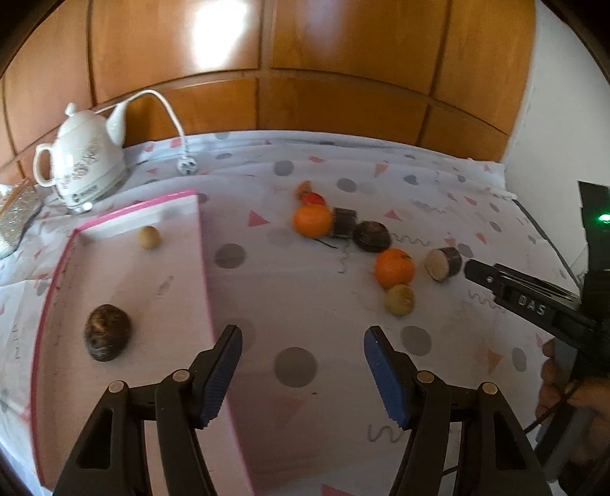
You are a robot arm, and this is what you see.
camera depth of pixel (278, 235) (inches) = 10
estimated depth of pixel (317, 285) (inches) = 8
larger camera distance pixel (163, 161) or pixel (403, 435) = pixel (163, 161)
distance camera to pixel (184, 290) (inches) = 7
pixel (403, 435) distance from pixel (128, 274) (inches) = 11
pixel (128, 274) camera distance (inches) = 7
